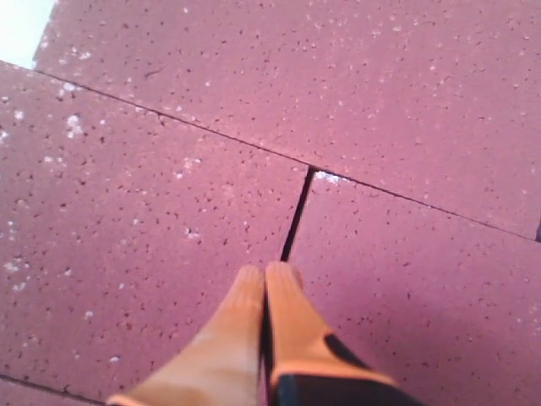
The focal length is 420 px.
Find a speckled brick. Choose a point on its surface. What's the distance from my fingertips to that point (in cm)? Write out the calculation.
Where the fingertips would meet: at (267, 296), depth ≈ 12.0 cm
Speckled brick: at (427, 291), depth ≈ 18.9 cm
Ahead = object depth − fingertip depth = 18.9 − 12.0 = 6.9 cm
Right of the fingertips ≈ 7.2 cm
Down from the fingertips ≈ 1.6 cm
Distance = √(ahead² + right² + down²) = √(6.9² + 7.2² + 1.6²) = 10.1 cm
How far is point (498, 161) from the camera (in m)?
0.198
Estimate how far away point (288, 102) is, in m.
0.186
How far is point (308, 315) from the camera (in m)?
0.089
